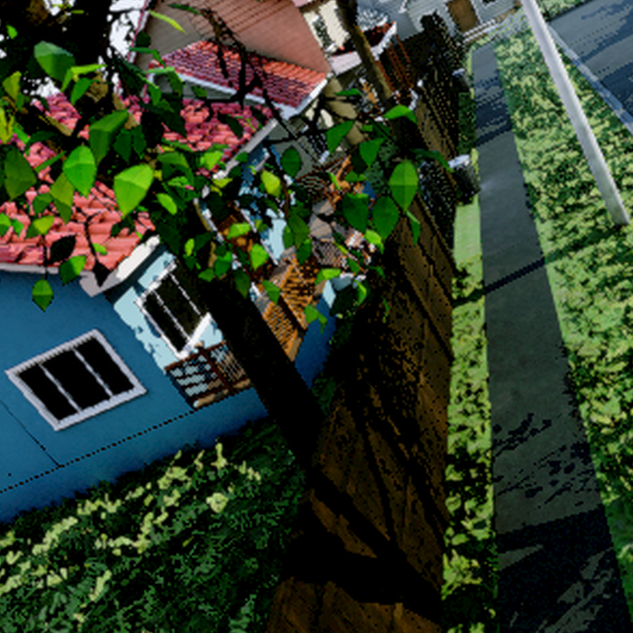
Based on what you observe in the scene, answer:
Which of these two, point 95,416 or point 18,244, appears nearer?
point 18,244

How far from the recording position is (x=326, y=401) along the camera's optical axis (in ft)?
40.3

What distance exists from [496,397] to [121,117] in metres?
8.85

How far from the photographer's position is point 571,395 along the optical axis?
8880 millimetres

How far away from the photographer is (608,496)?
728 cm

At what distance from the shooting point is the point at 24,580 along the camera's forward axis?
12.9 meters

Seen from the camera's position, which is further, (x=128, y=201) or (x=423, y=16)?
(x=423, y=16)

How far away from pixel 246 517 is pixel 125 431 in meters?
3.93

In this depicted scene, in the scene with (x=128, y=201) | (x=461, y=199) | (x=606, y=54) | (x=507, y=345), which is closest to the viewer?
(x=128, y=201)

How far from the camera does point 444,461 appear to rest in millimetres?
9103

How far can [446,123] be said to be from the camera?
68.6 ft

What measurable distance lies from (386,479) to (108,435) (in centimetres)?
767

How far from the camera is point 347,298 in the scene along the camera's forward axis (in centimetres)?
289

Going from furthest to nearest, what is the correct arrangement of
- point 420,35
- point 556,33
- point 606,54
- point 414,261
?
point 420,35
point 556,33
point 606,54
point 414,261

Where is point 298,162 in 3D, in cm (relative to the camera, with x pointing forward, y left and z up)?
(280, 6, 63)

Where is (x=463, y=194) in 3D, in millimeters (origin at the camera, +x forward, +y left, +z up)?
(17364, -3919, 3206)

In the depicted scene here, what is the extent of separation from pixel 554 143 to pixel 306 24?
13031 mm

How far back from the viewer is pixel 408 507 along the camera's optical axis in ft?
24.6

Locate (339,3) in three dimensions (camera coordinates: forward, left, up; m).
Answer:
(21.21, -0.79, 10.05)

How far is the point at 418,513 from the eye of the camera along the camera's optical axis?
776 cm

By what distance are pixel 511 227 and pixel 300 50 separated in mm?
15893

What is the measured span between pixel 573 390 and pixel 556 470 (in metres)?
1.36

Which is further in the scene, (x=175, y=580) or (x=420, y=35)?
(x=420, y=35)
